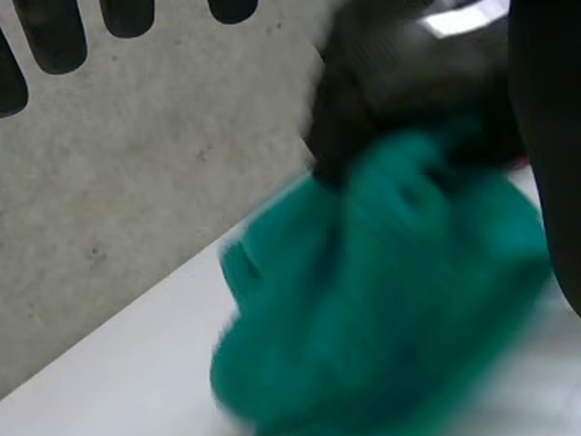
* **the point at 112,383/the point at 96,230 closer to camera:** the point at 112,383
* **point-to-point distance the point at 93,12–the point at 112,383:** 44.3 cm
* **depth at the point at 164,276:** 79.0 cm
* **distance the point at 289,138 to the point at 213,213:** 18.6 cm
* **camera depth of the point at 158,250:** 78.8 cm
* **less depth (the point at 289,138 vs the point at 93,12):** the point at 93,12
* **the point at 213,213 distance from viewpoint:** 85.1 cm
* **measured distance the point at 96,230 to the point at 158,250:** 8.6 cm
